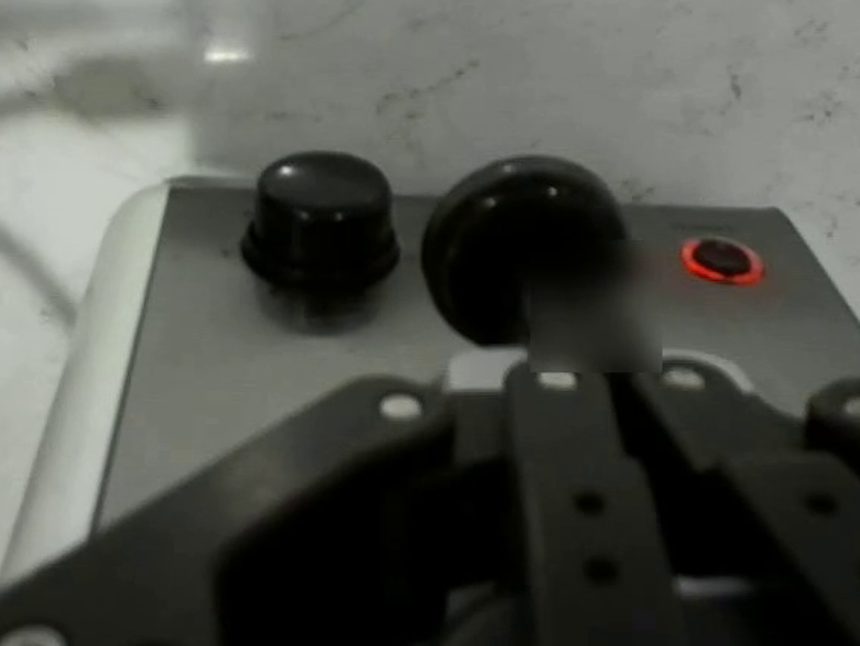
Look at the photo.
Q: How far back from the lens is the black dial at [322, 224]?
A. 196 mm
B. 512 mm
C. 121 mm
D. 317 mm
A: A.
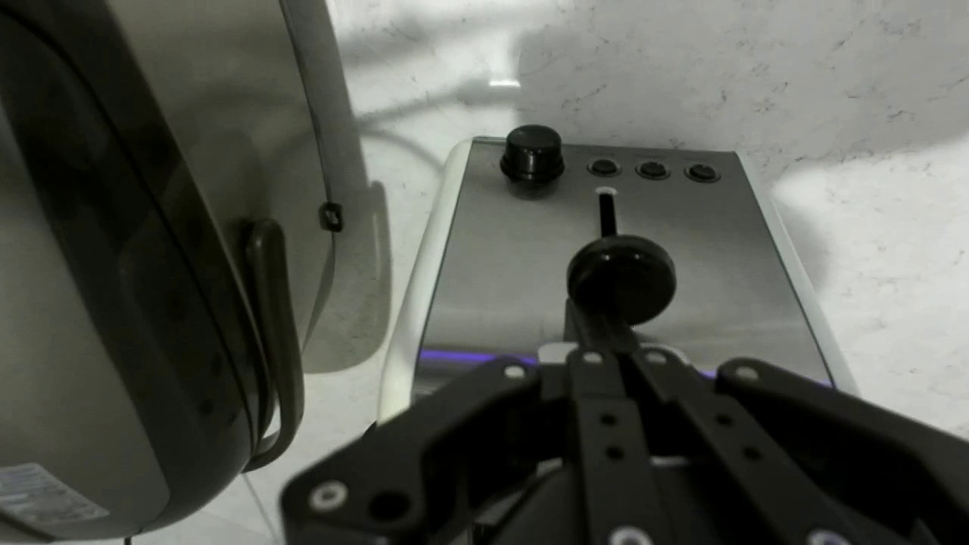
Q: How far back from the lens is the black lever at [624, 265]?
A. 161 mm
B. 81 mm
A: A.
